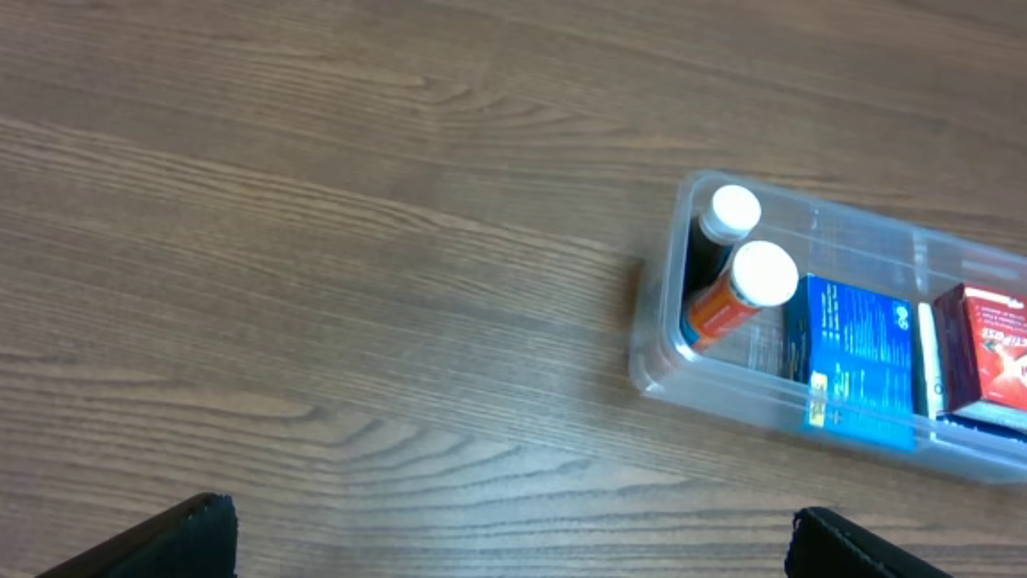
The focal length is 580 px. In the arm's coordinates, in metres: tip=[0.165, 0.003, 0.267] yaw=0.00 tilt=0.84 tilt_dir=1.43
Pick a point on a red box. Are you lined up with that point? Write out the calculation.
Red box: pixel (1011, 354)
Where the gripper would land if it went straight down: (431, 544)
Gap right in the image: about 0.365 m
Gap up in the image: about 0.120 m
Image right, in the arm's axes = (cos(yaw), sin(yaw)) = (cos(0.00), sin(0.00)) = (1.000, 0.000)
Image up, in the arm's axes = (-sin(yaw), cos(yaw)) = (0.000, 1.000)
Move = gap right * image right + gap up * image up = 0.365 * (1.000, 0.000) + 0.120 * (0.000, 1.000) = (0.365, 0.120) m
New position = tip + move = (0.165, 0.003) + (0.365, 0.120) = (0.530, 0.123) m
Length of the move = sqrt(0.365^2 + 0.120^2) = 0.384 m
Lined up (within 0.02 m)? 0.384 >= 0.02, so no
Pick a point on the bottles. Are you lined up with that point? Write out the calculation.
Bottles: pixel (749, 282)
Where the gripper would land if it went straight down: (431, 544)
Gap right in the image: about 0.143 m
Gap up in the image: about 0.122 m
Image right, in the arm's axes = (cos(yaw), sin(yaw)) = (cos(0.00), sin(0.00)) = (1.000, 0.000)
Image up, in the arm's axes = (-sin(yaw), cos(yaw)) = (0.000, 1.000)
Move = gap right * image right + gap up * image up = 0.143 * (1.000, 0.000) + 0.122 * (0.000, 1.000) = (0.143, 0.122) m
New position = tip + move = (0.165, 0.003) + (0.143, 0.122) = (0.308, 0.125) m
Length of the move = sqrt(0.143^2 + 0.122^2) = 0.188 m
Lined up (within 0.02 m)? 0.188 >= 0.02, so no
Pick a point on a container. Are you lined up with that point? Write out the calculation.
Container: pixel (660, 357)
Where the gripper would land if it went straight down: (431, 544)
Gap right in the image: about 0.125 m
Gap up in the image: about 0.105 m
Image right, in the arm's axes = (cos(yaw), sin(yaw)) = (cos(0.00), sin(0.00)) = (1.000, 0.000)
Image up, in the arm's axes = (-sin(yaw), cos(yaw)) = (0.000, 1.000)
Move = gap right * image right + gap up * image up = 0.125 * (1.000, 0.000) + 0.105 * (0.000, 1.000) = (0.125, 0.105) m
New position = tip + move = (0.165, 0.003) + (0.125, 0.105) = (0.290, 0.108) m
Length of the move = sqrt(0.125^2 + 0.105^2) = 0.163 m
Lined up (within 0.02 m)? 0.163 >= 0.02, so no
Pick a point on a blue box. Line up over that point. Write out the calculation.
Blue box: pixel (860, 348)
Where the gripper would land if it went straight down: (431, 544)
Gap right in the image: about 0.289 m
Gap up in the image: about 0.132 m
Image right, in the arm's axes = (cos(yaw), sin(yaw)) = (cos(0.00), sin(0.00)) = (1.000, 0.000)
Image up, in the arm's axes = (-sin(yaw), cos(yaw)) = (0.000, 1.000)
Move = gap right * image right + gap up * image up = 0.289 * (1.000, 0.000) + 0.132 * (0.000, 1.000) = (0.289, 0.132) m
New position = tip + move = (0.165, 0.003) + (0.289, 0.132) = (0.454, 0.135) m
Length of the move = sqrt(0.289^2 + 0.132^2) = 0.318 m
Already lined up (within 0.02 m)? 0.318 >= 0.02, so no
